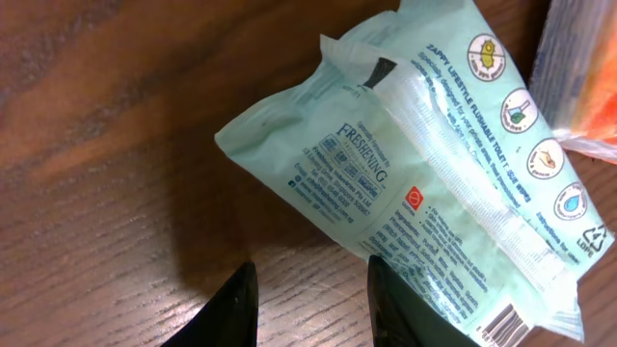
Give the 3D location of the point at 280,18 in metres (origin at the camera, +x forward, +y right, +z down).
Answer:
(0.098, -0.008, -0.048)

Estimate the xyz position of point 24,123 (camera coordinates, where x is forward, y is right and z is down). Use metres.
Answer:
(0.090, -0.081, -0.014)

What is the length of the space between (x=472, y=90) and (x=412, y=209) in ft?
0.13

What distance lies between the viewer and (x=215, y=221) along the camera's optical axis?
0.336 feet

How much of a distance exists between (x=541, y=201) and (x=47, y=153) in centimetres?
15.4

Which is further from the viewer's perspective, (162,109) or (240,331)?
(162,109)

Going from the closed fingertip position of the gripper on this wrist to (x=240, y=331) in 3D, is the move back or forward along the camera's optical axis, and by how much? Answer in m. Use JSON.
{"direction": "back", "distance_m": 0.020}

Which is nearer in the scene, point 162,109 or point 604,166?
point 162,109

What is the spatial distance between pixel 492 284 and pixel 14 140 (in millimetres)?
151

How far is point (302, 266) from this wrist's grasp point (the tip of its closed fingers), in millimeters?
15

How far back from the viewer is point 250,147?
8.8cm

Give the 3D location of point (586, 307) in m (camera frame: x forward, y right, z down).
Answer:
(0.133, 0.120, 0.058)

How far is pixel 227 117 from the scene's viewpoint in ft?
0.33

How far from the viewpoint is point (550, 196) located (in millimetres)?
101

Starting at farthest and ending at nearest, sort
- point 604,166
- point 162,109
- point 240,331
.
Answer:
point 604,166 > point 162,109 > point 240,331

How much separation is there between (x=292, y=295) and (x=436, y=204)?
58 millimetres

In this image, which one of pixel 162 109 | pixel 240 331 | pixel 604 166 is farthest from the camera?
pixel 604 166

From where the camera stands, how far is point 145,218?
98mm

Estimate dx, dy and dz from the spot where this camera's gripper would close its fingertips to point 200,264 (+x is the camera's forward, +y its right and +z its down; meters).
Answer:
(0.008, -0.035, -0.004)

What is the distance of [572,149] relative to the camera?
11.8cm

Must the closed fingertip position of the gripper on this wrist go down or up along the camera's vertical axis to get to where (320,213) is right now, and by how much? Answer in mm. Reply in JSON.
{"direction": "up", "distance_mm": 23}

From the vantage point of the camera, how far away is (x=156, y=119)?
9.6 cm

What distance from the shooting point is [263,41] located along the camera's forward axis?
98 millimetres

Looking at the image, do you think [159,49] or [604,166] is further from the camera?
[604,166]

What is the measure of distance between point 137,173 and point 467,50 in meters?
0.10

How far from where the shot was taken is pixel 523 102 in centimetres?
9.4

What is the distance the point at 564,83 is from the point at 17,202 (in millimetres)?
175
